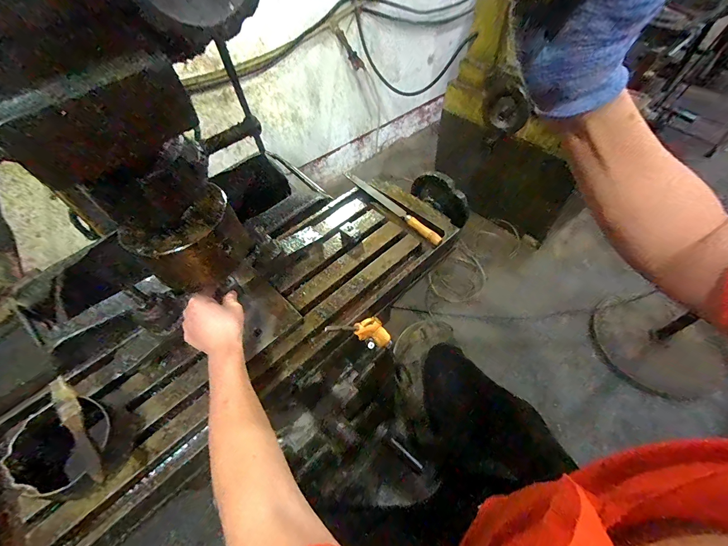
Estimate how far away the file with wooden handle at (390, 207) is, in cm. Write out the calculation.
Edges: (346, 173), (440, 243)
Actual span parallel to the image plane ≈ 23.6 cm
Apparent span = √((440 - 346)² + (243 - 173)²) = 117 px
Focal length ≈ 320 px
Depth = focal length · actual span / apparent span = 320 · 23.6 / 117 = 64.5 cm
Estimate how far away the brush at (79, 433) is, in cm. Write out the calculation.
Edges: (56, 377), (101, 482)
Actual span parallel to the image plane ≈ 13.6 cm
Apparent span = √((101 - 56)² + (482 - 377)²) = 114 px
Depth = focal length · actual span / apparent span = 320 · 13.6 / 114 = 38.2 cm
